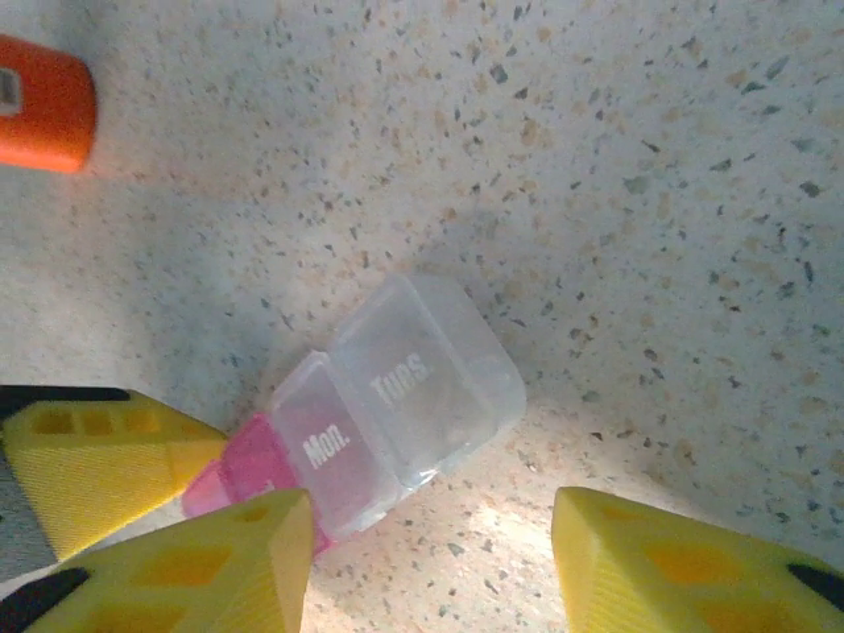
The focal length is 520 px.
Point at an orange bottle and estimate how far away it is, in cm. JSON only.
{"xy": [48, 99], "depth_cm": 20.8}
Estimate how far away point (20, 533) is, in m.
0.130
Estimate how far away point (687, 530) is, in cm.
7.2
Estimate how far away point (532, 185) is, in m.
0.111
